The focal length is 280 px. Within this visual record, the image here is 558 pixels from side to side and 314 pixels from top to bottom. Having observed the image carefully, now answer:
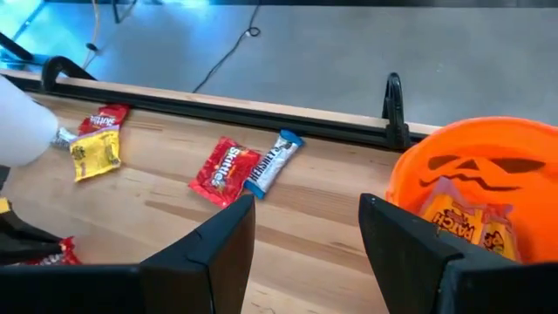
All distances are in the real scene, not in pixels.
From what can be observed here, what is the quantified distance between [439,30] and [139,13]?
2051mm

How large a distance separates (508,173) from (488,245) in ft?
0.221

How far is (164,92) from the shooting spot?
1.488 feet

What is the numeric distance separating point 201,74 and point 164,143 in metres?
1.399

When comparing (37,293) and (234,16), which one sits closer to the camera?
(37,293)

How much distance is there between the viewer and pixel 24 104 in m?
0.435

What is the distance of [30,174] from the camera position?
45.6 cm

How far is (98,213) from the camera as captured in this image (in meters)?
0.397

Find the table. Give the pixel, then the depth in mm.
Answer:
[218,106], 410 mm

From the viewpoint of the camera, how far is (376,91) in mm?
1376

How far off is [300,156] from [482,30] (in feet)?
5.046

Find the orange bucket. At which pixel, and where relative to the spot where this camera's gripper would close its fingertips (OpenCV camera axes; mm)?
(476, 174), offset (175, -2, 163)

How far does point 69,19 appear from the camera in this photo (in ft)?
7.566

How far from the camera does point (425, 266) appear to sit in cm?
6.5

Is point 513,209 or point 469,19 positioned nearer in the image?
point 513,209

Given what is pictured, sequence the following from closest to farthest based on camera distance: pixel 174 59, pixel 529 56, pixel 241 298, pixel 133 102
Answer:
1. pixel 241 298
2. pixel 133 102
3. pixel 529 56
4. pixel 174 59

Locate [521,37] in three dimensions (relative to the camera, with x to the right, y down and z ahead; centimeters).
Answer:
(112.2, -56.6, 132.7)

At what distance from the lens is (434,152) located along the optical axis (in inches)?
9.34

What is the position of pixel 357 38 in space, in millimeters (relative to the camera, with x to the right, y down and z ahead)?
(395, -648, 1539)
